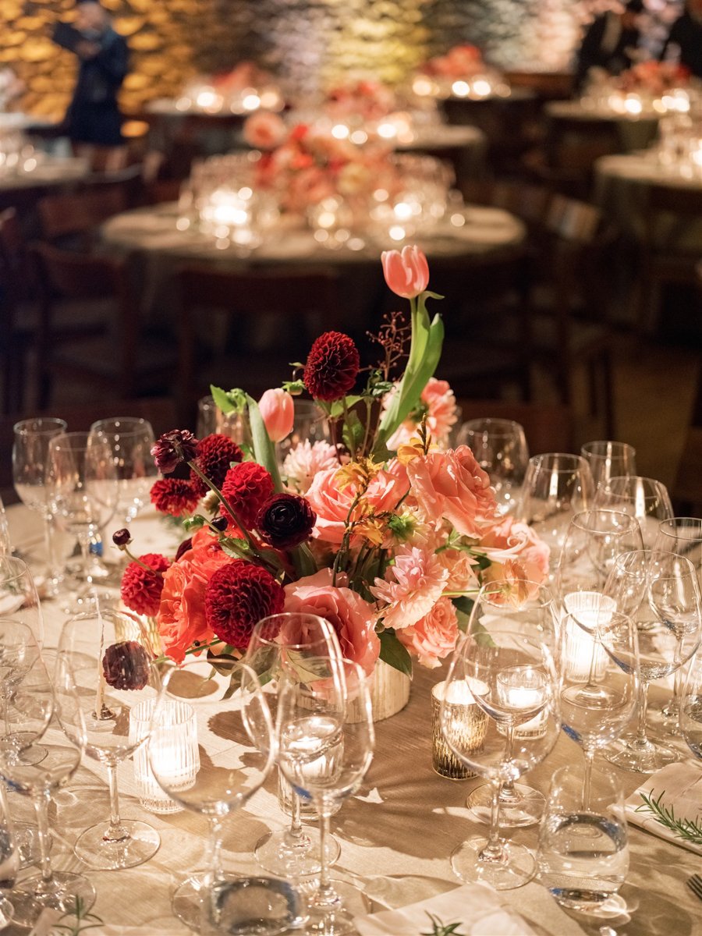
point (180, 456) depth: 1.49 m
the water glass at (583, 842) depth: 1.42 m
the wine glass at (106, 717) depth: 1.41 m
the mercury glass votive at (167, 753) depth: 1.33 m
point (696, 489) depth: 2.66 m
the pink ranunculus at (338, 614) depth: 1.47 m
